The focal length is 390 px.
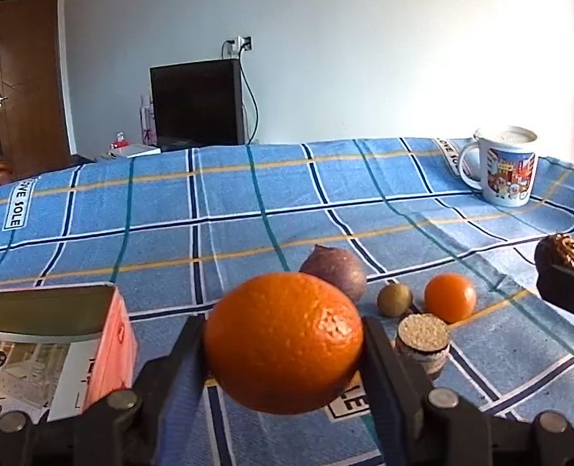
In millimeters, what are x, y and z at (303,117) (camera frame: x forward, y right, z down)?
(1626, 73, -504)

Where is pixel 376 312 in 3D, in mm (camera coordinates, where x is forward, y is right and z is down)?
(273, 66, 58)

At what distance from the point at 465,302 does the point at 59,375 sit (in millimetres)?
280

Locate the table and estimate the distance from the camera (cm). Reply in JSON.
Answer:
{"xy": [230, 201], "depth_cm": 44.4}

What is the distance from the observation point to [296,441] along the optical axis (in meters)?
0.173

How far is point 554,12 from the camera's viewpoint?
81.2 centimetres

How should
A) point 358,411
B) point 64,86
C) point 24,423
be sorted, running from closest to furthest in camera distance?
point 24,423 → point 358,411 → point 64,86

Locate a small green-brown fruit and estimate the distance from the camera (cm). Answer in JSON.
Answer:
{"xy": [395, 300], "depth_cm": 26.2}

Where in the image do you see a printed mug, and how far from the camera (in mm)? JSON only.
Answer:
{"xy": [503, 167], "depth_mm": 441}

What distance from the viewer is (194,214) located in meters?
0.425

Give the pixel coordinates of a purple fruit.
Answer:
(334, 280)

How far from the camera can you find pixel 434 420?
0.071 metres

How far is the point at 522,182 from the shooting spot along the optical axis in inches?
17.47

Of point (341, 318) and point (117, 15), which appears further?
point (117, 15)

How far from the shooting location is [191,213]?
1.397 ft

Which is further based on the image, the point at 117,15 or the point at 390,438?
the point at 117,15

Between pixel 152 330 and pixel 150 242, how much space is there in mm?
148

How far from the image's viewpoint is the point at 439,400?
0.074 m

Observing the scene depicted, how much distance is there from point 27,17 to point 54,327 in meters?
4.504

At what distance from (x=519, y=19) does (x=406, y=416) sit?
1.296 metres

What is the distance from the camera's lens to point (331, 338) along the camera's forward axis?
97 millimetres
